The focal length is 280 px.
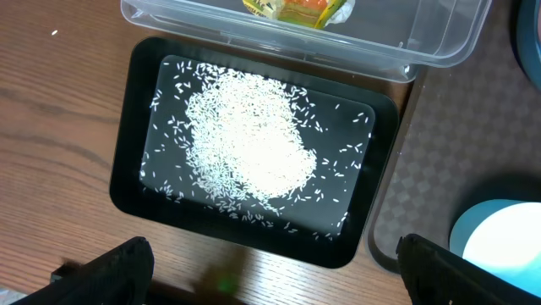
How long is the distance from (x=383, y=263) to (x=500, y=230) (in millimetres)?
136

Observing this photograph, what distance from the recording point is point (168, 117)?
31.3 centimetres

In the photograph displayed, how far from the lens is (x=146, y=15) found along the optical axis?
0.301 metres

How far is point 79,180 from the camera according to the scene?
33.6 centimetres

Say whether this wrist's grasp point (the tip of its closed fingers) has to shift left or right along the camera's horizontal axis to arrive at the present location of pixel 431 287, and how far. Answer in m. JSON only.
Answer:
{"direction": "right", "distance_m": 0.047}

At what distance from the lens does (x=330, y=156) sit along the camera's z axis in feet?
1.013

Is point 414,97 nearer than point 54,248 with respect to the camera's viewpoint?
Yes

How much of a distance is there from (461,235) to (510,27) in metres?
0.224

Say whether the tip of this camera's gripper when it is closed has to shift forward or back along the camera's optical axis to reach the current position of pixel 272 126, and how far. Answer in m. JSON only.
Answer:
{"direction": "forward", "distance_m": 0.212}

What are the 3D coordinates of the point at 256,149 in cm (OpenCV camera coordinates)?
(-1.8, -0.4, 31.2)

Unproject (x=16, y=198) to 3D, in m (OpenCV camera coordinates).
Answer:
(-0.326, 0.058, 0.346)

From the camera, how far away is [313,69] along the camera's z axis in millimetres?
298

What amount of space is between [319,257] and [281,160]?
11.6cm

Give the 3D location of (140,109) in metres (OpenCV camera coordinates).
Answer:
(-0.145, -0.047, 0.301)

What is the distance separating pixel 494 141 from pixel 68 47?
1.612 ft

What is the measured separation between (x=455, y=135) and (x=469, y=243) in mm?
114

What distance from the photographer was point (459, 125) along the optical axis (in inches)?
11.70

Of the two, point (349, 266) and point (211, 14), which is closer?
point (211, 14)

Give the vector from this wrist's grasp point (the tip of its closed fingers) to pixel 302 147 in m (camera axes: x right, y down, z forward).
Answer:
(0.034, -0.039, 0.214)

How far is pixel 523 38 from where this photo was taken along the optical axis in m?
0.277

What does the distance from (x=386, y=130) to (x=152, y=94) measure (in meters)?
0.262

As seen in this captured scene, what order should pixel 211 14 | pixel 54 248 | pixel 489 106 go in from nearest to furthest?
1. pixel 211 14
2. pixel 489 106
3. pixel 54 248

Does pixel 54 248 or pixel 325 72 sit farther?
pixel 54 248

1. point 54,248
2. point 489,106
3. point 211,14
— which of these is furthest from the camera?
point 54,248

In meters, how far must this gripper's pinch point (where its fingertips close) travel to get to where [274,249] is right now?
0.222

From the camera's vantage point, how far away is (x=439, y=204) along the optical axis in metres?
0.310

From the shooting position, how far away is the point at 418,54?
19.9 cm
